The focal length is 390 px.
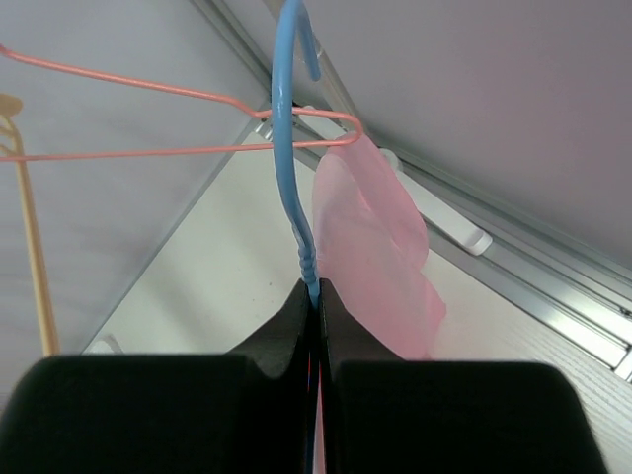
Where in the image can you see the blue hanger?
[285,128]

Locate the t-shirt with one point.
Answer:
(369, 247)

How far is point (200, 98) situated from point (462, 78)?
443mm

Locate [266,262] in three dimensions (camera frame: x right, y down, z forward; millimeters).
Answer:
(-84, 35, 598)

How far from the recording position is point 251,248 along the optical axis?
61.8 cm

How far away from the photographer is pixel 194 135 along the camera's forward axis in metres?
0.655

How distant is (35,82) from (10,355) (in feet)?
1.459

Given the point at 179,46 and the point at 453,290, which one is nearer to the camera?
the point at 453,290

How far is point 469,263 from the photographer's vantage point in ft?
1.583

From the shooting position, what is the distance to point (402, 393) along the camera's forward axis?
1.28 inches

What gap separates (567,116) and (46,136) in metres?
0.585

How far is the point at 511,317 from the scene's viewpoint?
0.439 m

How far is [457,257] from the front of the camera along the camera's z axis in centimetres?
49.0

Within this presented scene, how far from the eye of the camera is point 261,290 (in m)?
0.586

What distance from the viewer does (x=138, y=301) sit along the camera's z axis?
68.7 centimetres

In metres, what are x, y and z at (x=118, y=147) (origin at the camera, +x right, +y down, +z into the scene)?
(-0.303, -0.138, 0.574)

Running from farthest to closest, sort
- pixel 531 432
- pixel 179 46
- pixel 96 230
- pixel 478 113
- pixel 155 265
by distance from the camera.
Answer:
pixel 155 265
pixel 96 230
pixel 179 46
pixel 478 113
pixel 531 432

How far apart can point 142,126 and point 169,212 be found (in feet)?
0.555

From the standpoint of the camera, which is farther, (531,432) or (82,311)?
(82,311)
